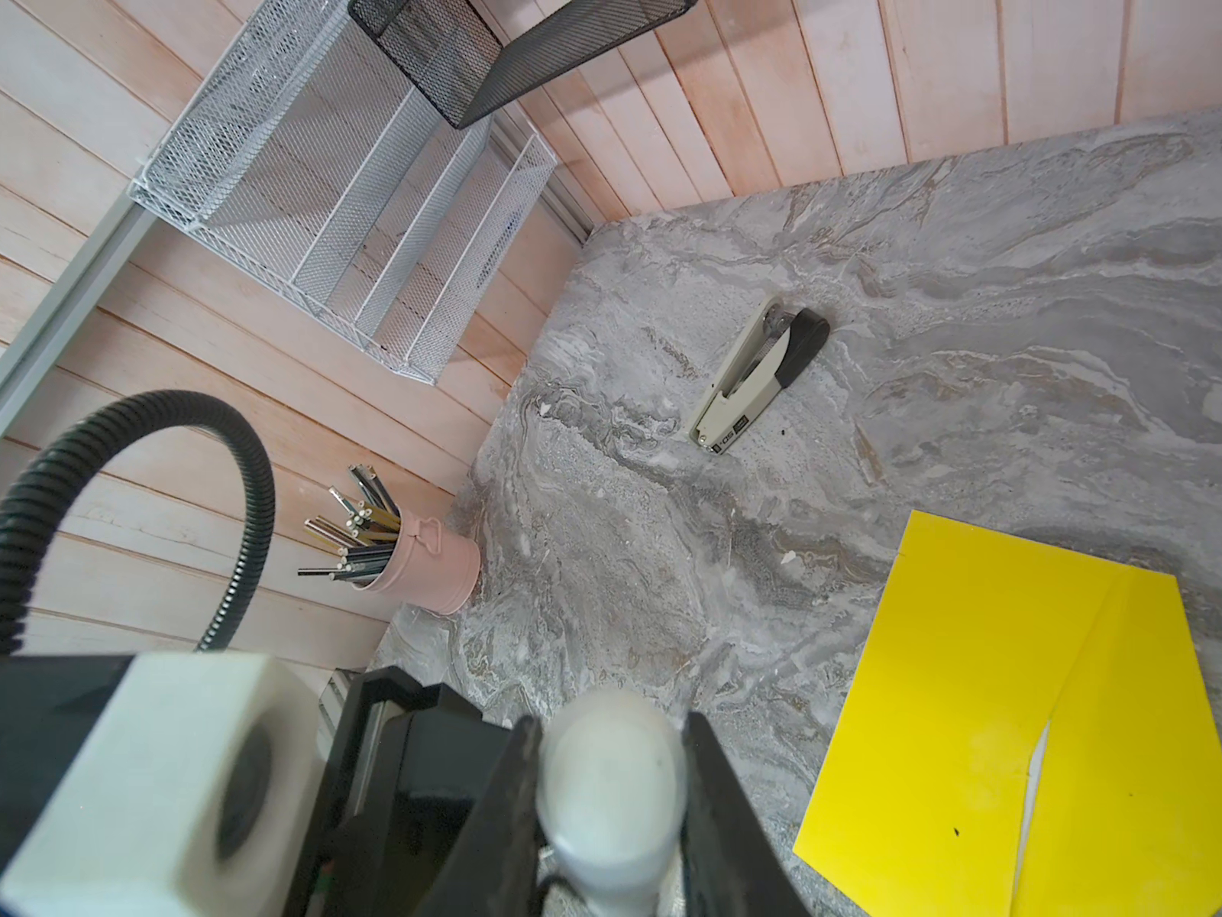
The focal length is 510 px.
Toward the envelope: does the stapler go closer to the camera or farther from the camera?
Closer

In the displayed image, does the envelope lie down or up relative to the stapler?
Down

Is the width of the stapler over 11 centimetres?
Nope

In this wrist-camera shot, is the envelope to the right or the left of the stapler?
Right

